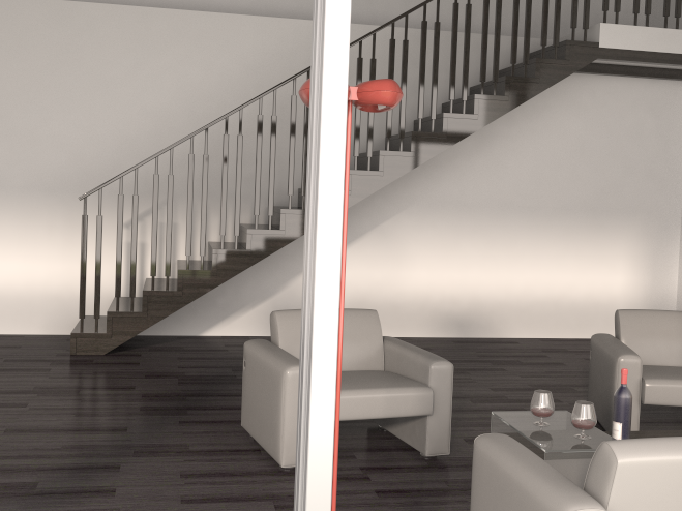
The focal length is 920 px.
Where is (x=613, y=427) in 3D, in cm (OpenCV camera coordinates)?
(130, 82, 435)

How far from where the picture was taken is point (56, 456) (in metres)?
4.74

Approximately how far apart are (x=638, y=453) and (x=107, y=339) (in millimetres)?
5599

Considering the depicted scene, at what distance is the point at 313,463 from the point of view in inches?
77.6

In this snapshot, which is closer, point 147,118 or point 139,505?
point 139,505

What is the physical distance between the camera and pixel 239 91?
8524 millimetres

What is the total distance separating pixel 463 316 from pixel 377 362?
3869 millimetres

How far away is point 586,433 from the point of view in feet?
13.7

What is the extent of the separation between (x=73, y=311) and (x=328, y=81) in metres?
6.99

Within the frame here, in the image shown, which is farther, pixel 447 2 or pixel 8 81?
pixel 447 2

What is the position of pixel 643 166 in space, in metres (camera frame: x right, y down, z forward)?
(3.10, -0.92, 9.30)

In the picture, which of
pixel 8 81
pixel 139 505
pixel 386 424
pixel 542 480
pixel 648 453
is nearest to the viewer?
pixel 648 453

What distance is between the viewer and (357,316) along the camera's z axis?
5.39m

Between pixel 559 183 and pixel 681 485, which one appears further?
pixel 559 183

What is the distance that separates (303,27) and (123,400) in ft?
13.7

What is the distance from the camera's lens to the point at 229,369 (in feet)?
23.3

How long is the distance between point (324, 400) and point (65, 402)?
431 cm

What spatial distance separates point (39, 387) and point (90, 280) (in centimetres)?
225

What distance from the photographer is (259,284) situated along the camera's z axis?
8696 millimetres

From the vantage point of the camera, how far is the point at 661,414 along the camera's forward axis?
612 cm

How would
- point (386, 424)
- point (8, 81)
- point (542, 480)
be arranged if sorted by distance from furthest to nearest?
point (8, 81), point (386, 424), point (542, 480)

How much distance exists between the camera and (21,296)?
8326 mm

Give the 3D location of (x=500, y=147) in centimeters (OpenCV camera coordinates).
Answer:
(158, -107, 902)
